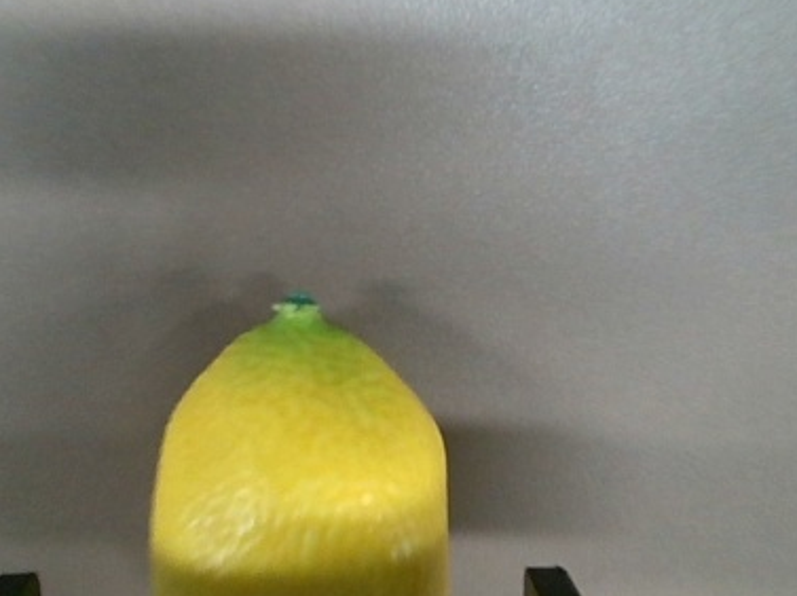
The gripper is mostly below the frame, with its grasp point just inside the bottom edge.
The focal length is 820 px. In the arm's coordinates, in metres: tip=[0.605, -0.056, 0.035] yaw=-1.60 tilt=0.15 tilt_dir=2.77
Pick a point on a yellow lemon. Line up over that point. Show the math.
Yellow lemon: pixel (299, 533)
Going straight down, the gripper lands at: (285, 580)
Error right in the image ≈ 0.006 m
Error up in the image ≈ 0.027 m
Image right, in the arm's axes = (cos(yaw), sin(yaw)) = (cos(-1.60), sin(-1.60)) = (-0.029, -1.000)
Image up, in the arm's axes = (-sin(yaw), cos(yaw)) = (1.000, -0.029)
Move = error right · image right + error up · image up = 0.006 · (-0.029, -1.000) + 0.027 · (1.000, -0.029) = (0.027, -0.007) m
Goal = tip + move = (0.605, -0.056) + (0.027, -0.007) = (0.632, -0.063) m
Length of the move = √(0.027² + (-0.007)²) = 0.028 m
Lined up already (within 0.02 m)? 0.028 ≥ 0.02, so no
